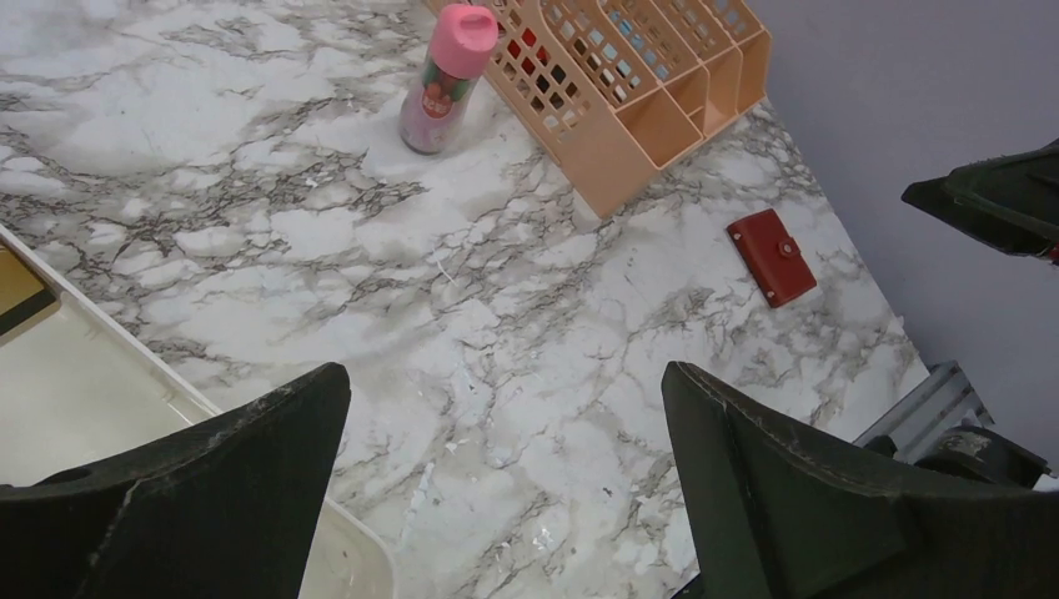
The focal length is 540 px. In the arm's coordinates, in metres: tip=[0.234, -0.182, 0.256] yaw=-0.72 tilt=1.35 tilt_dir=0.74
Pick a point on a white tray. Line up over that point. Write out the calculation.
White tray: pixel (98, 398)
Where the gripper would land: (354, 485)
Error right in the picture ≈ -0.146 m
Error up in the picture ≈ 0.037 m
Picture right, in the arm's axes = (cos(yaw), sin(yaw)) = (cos(-0.72), sin(-0.72)) = (0.752, -0.659)
Picture up, in the arm's axes = (-sin(yaw), cos(yaw)) = (0.659, 0.752)
Move = error right × picture right + error up × picture up = -0.146 × (0.752, -0.659) + 0.037 × (0.659, 0.752) = (-0.085, 0.124) m
Goal = tip + move = (0.234, -0.182) + (-0.085, 0.124) = (0.149, -0.058) m
Length of the move = √((-0.085)² + 0.124²) = 0.150 m
Lined up before moving (within 0.02 m)? 0.150 ≥ 0.02, so no
